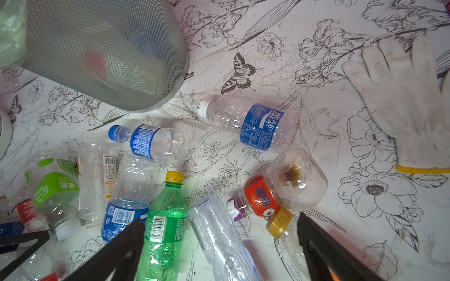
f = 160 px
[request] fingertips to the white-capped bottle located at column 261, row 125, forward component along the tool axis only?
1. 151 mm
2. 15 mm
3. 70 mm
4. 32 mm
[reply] 1
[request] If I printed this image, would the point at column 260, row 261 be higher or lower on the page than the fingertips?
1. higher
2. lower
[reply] 2
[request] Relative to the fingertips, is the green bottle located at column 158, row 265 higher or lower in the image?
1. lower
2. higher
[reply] 1
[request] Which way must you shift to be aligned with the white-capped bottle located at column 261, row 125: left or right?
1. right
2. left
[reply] 1
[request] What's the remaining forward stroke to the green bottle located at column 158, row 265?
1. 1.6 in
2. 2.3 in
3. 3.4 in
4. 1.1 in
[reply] 2
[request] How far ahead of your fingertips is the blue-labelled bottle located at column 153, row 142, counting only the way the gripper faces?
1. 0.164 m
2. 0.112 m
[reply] 1
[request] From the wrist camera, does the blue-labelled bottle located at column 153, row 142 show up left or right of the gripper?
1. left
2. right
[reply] 1
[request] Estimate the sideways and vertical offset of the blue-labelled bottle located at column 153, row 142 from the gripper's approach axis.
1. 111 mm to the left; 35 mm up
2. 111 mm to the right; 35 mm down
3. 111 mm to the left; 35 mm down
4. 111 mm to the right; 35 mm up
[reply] 3
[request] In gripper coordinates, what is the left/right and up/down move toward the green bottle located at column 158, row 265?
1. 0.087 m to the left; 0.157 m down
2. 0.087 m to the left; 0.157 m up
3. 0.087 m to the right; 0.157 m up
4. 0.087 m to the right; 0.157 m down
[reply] 1
